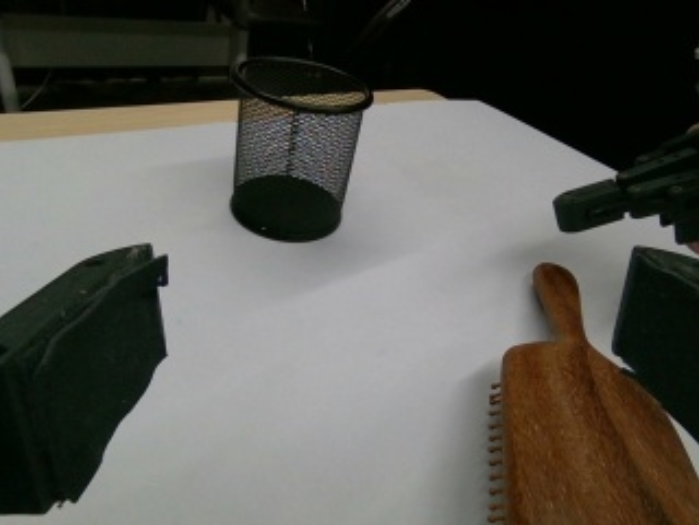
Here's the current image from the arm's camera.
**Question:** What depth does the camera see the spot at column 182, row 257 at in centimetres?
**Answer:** approx. 29.7 cm

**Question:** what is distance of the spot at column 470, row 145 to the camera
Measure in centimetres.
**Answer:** approx. 54.4 cm

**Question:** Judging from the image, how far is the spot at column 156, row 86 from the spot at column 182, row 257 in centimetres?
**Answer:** approx. 204.4 cm

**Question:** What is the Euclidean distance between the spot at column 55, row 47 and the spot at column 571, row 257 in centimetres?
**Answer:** approx. 161.3 cm

